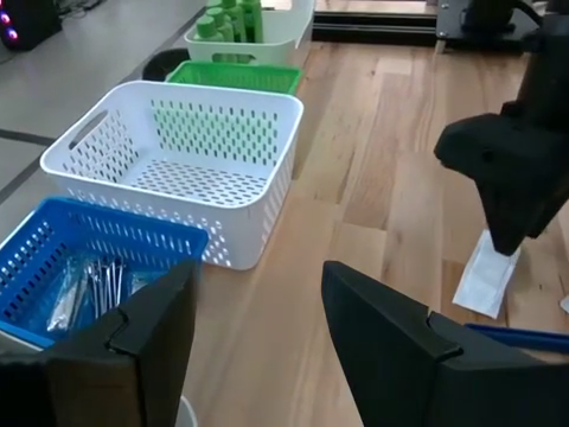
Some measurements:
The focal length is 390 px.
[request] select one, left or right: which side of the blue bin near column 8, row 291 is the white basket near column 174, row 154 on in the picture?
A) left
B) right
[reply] B) right
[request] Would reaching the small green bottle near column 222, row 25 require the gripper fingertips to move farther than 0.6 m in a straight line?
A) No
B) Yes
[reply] A) No
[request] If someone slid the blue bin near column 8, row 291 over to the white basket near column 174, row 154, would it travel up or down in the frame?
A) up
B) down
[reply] A) up
